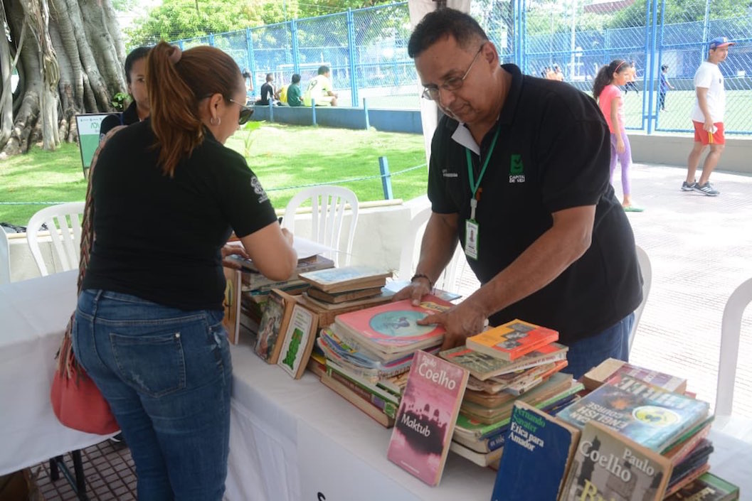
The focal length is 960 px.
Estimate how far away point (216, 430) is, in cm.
199.2
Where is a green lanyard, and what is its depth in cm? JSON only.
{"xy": [479, 176], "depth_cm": 207.4}
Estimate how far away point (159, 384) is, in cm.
189.9
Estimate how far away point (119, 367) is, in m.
1.896
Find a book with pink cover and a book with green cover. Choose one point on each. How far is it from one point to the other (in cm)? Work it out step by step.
Book with pink cover: pixel (427, 417), depth ≈ 159.3 cm
Book with green cover: pixel (638, 411), depth ≈ 146.4 cm
Gap across the image ≈ 31.7 cm
Depth gap = 159.3 − 146.4 = 12.9 cm
Distance = √(gap across the image² + depth gap²) = √(31.7² + 12.9²) = 34.2 cm
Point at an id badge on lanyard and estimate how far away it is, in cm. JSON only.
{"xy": [474, 200], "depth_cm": 209.3}
